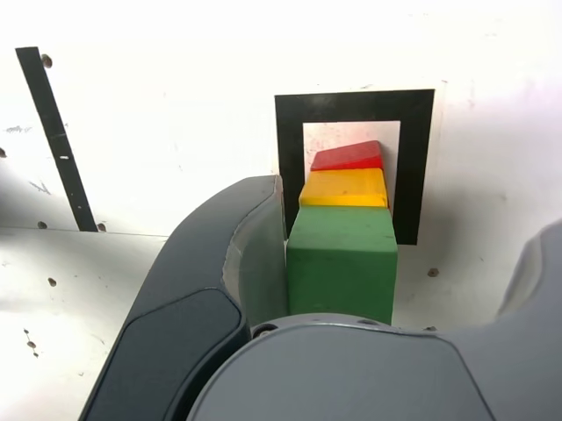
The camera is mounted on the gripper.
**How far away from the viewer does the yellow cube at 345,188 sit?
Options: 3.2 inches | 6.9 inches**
6.9 inches

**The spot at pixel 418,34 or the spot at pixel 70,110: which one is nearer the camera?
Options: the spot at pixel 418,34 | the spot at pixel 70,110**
the spot at pixel 418,34

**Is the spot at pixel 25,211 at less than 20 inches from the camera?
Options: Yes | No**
Yes

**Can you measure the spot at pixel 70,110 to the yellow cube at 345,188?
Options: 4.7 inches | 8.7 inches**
8.7 inches

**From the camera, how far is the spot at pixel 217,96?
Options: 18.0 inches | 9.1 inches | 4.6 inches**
9.1 inches

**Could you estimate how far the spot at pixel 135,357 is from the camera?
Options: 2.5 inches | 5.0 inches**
2.5 inches

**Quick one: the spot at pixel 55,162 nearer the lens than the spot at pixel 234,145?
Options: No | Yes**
No

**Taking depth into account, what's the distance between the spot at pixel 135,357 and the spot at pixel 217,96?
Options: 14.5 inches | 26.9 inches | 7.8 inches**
7.8 inches

